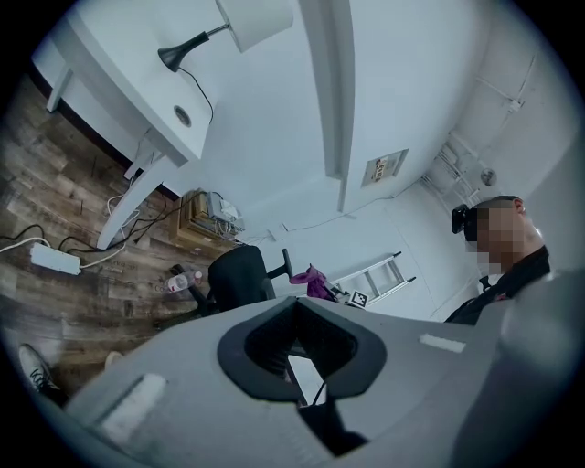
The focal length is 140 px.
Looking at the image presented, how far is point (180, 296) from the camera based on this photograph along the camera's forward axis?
0.673 m

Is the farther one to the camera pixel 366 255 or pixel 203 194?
pixel 366 255

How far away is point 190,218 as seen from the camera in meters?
0.787

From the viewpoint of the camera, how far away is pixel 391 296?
1.353 meters

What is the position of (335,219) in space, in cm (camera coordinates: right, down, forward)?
(55.1, -12.8, 181.1)

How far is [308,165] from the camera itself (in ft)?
3.590

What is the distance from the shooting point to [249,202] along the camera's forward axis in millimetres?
1235

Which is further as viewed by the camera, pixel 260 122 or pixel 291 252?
pixel 291 252

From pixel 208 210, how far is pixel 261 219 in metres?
0.673

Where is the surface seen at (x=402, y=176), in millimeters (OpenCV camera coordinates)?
(1374, -670, 1440)

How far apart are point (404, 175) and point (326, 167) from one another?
1133 mm

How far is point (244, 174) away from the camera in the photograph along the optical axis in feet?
3.153

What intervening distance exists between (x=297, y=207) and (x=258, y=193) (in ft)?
1.606

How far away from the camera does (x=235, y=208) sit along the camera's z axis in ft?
3.668

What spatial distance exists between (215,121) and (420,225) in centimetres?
248.8

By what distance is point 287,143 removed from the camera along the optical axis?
855 mm

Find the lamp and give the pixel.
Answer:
[256, 22]

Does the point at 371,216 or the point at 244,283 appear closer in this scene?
the point at 244,283
